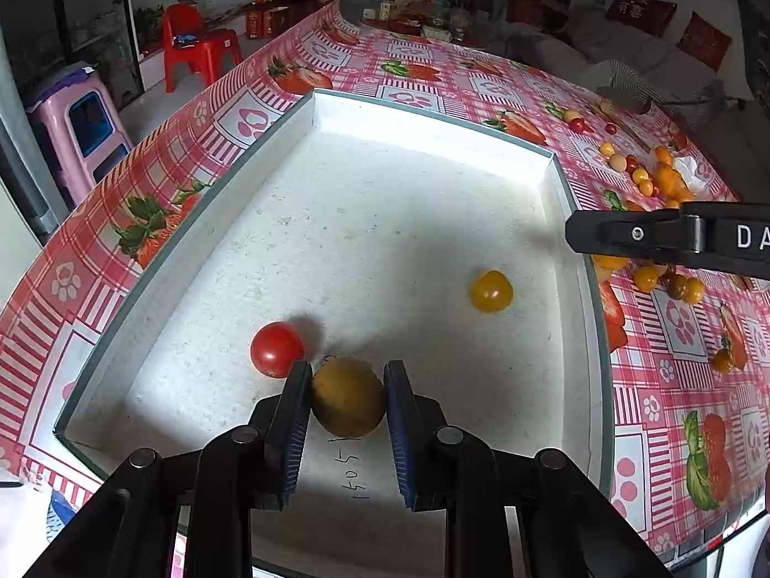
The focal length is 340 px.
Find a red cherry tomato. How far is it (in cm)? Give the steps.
Position in the image: (277, 349)
Endpoints: (257, 370), (296, 329)
Size in pixels = √((296 - 257)² + (370 - 329)²) = 57 px
True size ≈ 2.3 cm
Distance from the camera = focal length · true size / size in pixels = 340 · 2.3 / 57 = 13.7 cm
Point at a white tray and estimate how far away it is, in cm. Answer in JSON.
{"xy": [433, 127], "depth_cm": 24.7}
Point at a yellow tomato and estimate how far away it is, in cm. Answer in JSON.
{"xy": [491, 291], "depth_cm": 15.7}
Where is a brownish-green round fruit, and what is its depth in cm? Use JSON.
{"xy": [348, 404], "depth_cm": 10.6}
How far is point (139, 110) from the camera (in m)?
1.42
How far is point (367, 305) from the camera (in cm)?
16.7
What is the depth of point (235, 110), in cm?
24.9
